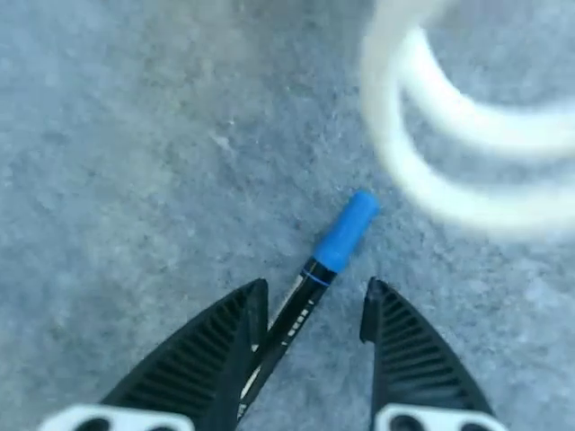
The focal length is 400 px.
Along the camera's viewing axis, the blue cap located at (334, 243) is 0.124 metres out.
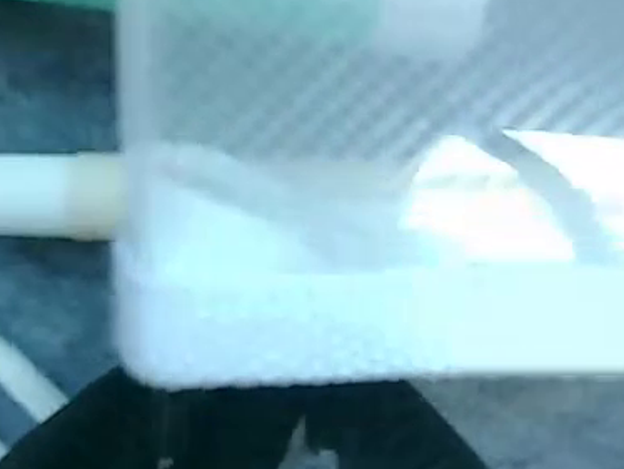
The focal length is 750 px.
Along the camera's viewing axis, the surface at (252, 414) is 0.109 metres out.
